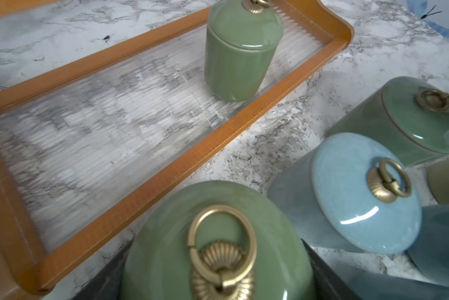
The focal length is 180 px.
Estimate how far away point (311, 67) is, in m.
0.258
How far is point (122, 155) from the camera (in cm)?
19.2
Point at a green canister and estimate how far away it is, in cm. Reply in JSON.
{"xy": [245, 26], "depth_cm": 15.1}
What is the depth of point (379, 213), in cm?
10.6
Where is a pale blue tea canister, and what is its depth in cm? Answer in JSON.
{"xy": [346, 197], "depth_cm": 10.9}
